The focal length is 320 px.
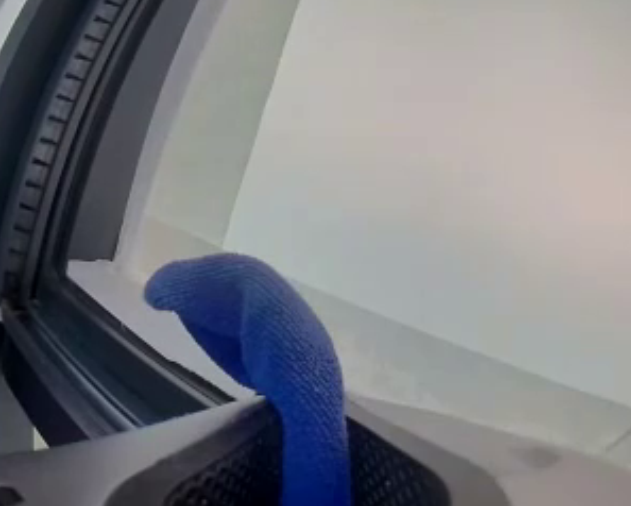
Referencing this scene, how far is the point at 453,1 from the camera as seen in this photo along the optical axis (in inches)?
6.11

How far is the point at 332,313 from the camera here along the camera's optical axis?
0.542 ft

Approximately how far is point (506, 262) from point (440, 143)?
6.7 centimetres

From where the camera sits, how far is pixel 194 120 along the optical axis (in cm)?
21.5

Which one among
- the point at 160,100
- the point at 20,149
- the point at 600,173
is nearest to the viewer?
the point at 600,173

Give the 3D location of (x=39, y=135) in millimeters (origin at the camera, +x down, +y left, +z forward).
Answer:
(-73, 172, 156)

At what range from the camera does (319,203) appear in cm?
17.4

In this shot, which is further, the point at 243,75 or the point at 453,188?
the point at 243,75

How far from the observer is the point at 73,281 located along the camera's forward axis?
17.8 centimetres

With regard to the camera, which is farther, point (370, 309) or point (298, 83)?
point (298, 83)

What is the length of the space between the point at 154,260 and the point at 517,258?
222 millimetres

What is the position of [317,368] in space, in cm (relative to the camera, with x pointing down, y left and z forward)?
(3.3, -0.1, 8.9)

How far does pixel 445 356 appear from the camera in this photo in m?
0.14

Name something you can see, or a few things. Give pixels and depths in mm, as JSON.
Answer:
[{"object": "blue cloth", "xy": [277, 349], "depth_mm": 90}]

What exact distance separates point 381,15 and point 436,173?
0.11m

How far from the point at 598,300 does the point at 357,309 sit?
0.12 metres

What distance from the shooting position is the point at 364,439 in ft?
0.25

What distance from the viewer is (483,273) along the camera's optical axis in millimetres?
140
